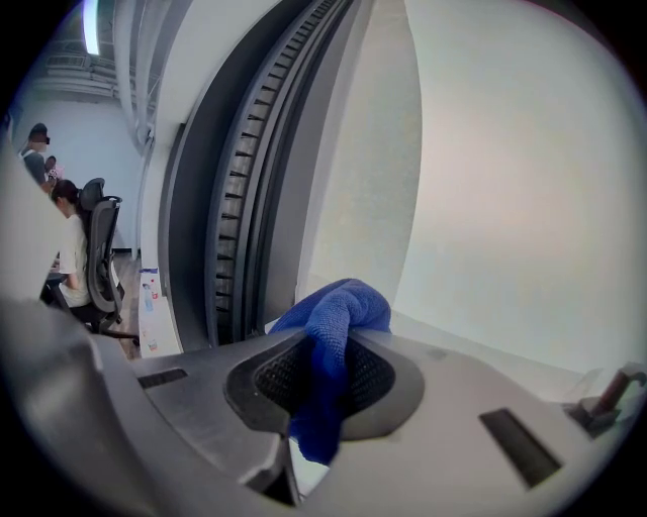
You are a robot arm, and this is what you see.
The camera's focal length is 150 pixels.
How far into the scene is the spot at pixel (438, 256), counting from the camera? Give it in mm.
94 mm
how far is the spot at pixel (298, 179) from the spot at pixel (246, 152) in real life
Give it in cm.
4.3 cm
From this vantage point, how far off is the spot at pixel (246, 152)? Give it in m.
0.085 m
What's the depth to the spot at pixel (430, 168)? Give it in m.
0.092 m
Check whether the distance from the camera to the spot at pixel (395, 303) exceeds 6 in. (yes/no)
no
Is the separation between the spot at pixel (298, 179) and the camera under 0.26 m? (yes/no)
yes
